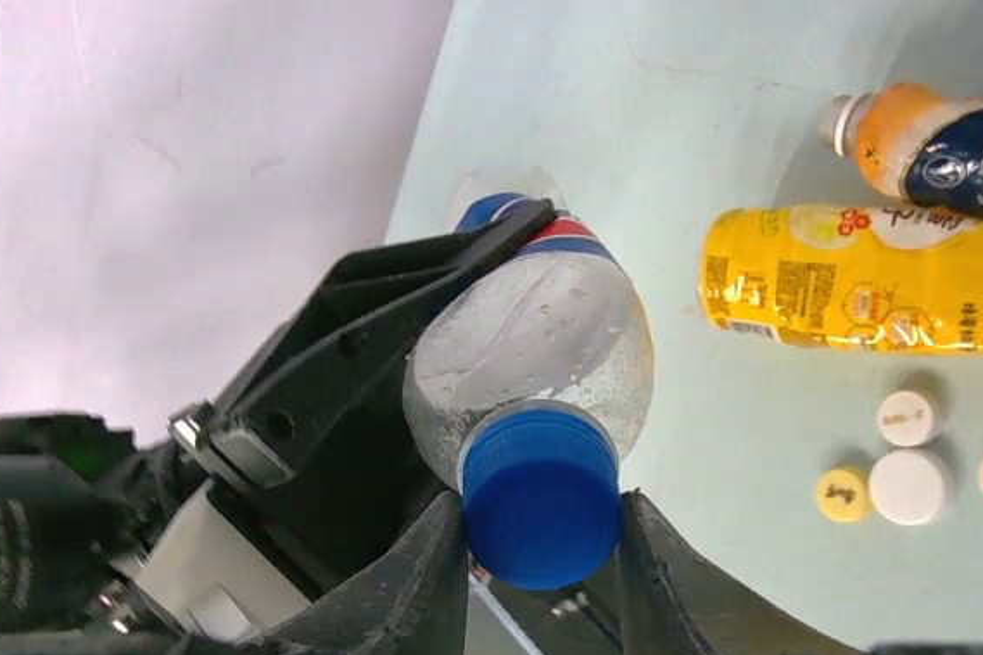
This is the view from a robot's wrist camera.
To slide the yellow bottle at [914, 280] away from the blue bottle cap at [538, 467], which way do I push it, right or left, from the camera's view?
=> right
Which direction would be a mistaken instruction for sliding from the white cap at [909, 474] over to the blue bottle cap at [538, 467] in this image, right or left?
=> right
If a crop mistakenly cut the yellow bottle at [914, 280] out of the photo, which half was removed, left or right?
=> right
